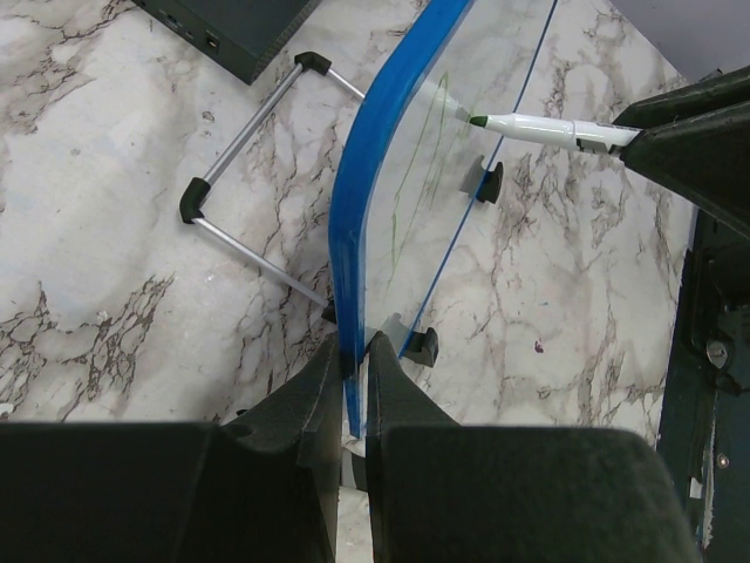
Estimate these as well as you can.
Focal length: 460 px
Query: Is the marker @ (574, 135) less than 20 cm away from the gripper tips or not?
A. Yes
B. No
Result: A
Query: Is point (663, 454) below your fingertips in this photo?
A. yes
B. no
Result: A
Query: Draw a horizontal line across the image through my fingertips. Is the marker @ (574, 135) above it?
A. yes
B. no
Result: A
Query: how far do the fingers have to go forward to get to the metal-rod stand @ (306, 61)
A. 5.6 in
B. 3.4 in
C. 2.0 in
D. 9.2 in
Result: D
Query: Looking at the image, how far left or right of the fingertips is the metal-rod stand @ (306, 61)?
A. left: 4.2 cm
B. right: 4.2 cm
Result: A
